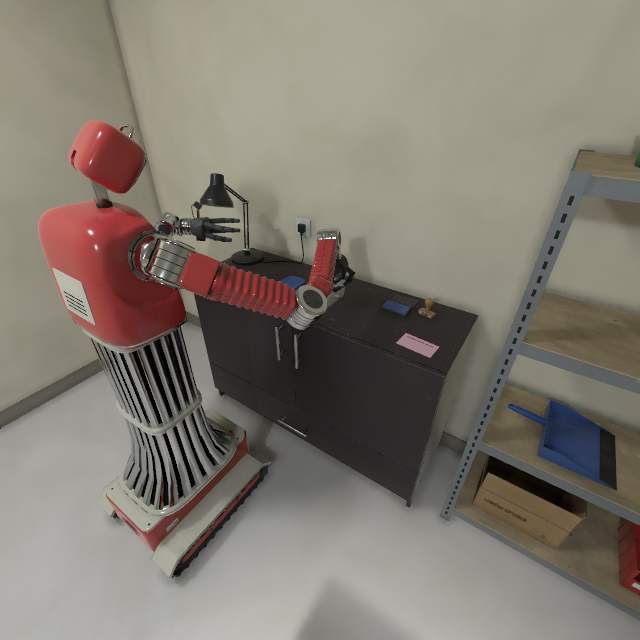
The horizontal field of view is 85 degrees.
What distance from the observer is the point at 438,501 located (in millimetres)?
1567

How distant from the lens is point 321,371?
141.0 cm

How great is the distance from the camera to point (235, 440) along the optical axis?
5.005 feet

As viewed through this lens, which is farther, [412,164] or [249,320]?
[249,320]

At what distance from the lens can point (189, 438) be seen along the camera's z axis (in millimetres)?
1304

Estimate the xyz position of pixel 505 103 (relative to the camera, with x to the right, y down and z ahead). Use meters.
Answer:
(0.547, -0.639, 1.033)

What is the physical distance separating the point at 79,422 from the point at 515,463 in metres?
2.111

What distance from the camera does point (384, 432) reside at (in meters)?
1.366

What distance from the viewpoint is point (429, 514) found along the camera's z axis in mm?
1520

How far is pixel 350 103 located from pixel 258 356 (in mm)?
1094

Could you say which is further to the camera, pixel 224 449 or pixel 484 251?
pixel 224 449

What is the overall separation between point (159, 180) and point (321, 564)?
218.7cm

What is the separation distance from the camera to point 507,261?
123.2 cm

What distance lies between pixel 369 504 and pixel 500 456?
64.7 centimetres

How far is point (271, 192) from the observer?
168.3cm

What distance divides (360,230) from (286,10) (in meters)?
0.822

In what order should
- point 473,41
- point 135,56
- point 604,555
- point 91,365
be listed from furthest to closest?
point 91,365 > point 135,56 > point 604,555 > point 473,41

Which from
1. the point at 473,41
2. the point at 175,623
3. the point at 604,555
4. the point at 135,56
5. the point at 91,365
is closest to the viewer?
the point at 473,41

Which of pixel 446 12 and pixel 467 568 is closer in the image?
pixel 446 12

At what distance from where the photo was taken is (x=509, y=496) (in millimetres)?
1313

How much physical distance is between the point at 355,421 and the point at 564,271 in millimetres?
920

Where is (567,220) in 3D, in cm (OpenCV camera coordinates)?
(54.6, -22.0, 77.2)

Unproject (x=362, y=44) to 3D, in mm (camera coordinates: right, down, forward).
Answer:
(142, -922, 1171)
